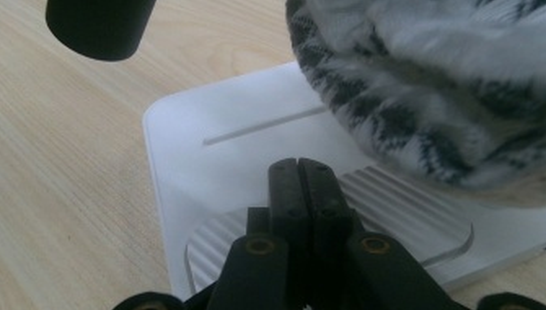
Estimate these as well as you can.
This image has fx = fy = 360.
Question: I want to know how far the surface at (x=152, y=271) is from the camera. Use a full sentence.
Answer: In this image, the depth of the surface at (x=152, y=271) is roughly 12.4 cm.

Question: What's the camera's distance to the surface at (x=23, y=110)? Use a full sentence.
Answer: The estimated depth of the surface at (x=23, y=110) from the camera is 18.7 cm.

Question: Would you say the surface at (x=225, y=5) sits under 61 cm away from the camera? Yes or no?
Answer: Yes

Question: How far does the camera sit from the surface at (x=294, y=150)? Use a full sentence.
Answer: The surface at (x=294, y=150) is at a depth of 14.4 cm.

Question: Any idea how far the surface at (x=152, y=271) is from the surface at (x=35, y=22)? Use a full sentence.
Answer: Measured point to point, the surface at (x=152, y=271) and the surface at (x=35, y=22) are 21.8 cm apart.

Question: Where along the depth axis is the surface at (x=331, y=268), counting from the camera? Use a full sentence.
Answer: In this image, the depth of the surface at (x=331, y=268) is roughly 7.6 cm.

